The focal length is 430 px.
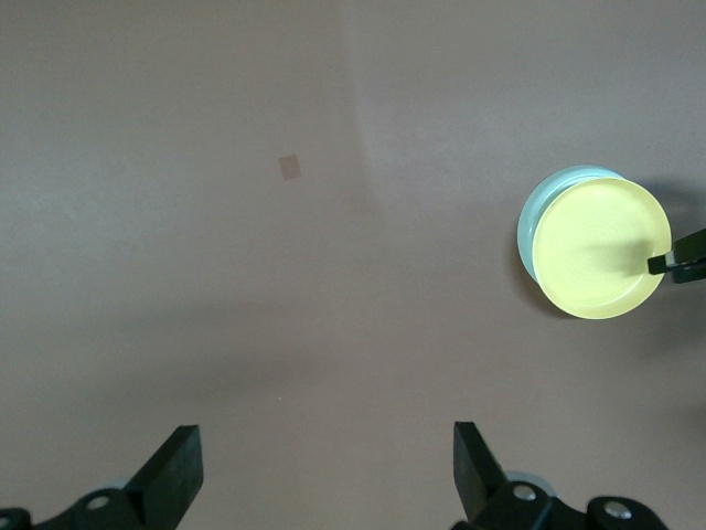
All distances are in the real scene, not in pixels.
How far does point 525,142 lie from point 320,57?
0.291 m

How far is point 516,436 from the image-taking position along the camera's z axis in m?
0.615

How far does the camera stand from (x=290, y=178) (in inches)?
22.19

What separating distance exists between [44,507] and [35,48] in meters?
0.627

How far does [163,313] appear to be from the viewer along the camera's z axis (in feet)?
1.907

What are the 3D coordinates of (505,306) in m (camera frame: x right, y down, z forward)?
(0.207, 0.051, 0.593)

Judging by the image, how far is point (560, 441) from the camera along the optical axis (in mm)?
618

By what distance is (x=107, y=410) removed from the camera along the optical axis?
59.6 centimetres

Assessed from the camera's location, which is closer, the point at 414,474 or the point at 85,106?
the point at 85,106

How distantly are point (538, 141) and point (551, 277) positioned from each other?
7.16 inches

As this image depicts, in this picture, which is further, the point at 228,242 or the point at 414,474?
the point at 414,474

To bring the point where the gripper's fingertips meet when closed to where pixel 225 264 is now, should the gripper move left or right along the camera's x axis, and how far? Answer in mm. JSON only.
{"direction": "left", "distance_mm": 166}

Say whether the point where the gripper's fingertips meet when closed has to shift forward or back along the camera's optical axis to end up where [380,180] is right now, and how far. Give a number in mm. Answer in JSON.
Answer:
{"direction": "forward", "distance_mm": 403}

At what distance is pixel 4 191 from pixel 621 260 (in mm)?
823

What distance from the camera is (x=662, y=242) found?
1.832 ft

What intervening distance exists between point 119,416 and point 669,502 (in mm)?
813

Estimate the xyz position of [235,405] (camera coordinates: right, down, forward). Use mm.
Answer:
(-170, 191, 599)

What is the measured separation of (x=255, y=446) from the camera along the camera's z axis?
608 mm

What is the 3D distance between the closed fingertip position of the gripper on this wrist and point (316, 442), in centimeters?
48.3

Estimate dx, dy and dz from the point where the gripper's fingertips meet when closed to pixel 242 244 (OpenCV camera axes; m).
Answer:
(-0.143, -0.096, 0.408)

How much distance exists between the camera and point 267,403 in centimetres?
60.0

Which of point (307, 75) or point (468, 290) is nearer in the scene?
point (307, 75)

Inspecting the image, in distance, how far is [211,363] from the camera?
1.940 feet

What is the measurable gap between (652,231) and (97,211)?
73.5 cm

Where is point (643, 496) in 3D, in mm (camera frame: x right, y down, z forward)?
(428, 337, 632)
